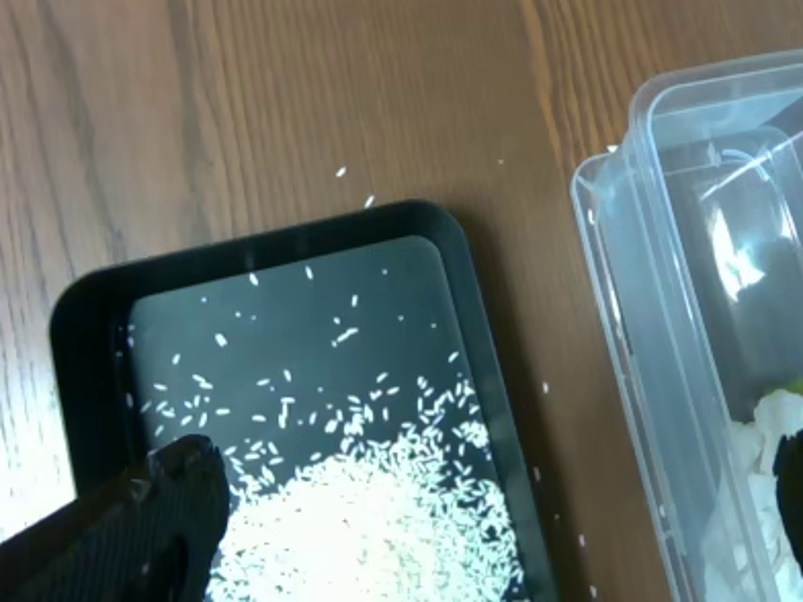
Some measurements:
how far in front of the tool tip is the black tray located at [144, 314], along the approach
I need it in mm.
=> 203 mm along the approach axis.
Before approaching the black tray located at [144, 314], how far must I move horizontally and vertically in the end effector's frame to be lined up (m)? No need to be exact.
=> Aligning the claw with the black tray located at [144, 314] in the tool frame takes 0.17 m left and 0.11 m down.
